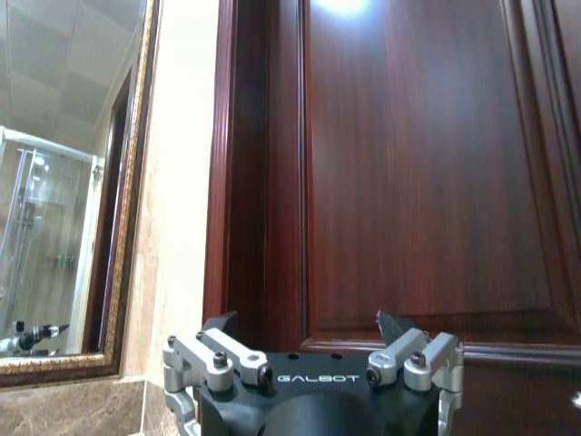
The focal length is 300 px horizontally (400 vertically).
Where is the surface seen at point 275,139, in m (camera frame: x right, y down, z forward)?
(-0.050, -0.160, 0.769)

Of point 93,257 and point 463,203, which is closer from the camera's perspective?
point 463,203

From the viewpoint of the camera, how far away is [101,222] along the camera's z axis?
1.850 metres

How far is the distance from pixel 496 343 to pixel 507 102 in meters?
0.232

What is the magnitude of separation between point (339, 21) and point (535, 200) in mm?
471

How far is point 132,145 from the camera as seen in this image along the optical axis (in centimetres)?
98.1

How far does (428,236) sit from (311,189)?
10.50 inches

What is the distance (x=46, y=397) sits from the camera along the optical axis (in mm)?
753

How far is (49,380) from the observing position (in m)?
0.761

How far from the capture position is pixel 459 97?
434 millimetres

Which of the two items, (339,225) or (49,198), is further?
(49,198)

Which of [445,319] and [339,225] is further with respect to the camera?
[339,225]

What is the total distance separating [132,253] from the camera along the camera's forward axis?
0.947 metres

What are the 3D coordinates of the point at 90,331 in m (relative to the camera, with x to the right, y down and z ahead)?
(-1.146, 0.460, 1.649)

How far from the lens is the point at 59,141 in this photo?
2188 millimetres

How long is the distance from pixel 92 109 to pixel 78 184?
54.6 centimetres

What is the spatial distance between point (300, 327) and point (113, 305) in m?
0.612

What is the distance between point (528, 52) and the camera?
1.242ft

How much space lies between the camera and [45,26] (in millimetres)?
1429

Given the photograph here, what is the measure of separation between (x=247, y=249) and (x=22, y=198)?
2.361m

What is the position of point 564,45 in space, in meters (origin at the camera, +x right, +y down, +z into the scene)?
(0.318, -0.156, 0.353)

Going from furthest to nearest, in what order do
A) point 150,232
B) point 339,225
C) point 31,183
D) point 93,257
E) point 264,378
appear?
point 31,183
point 93,257
point 150,232
point 339,225
point 264,378

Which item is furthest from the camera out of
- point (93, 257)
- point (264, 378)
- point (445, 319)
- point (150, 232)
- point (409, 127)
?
point (93, 257)
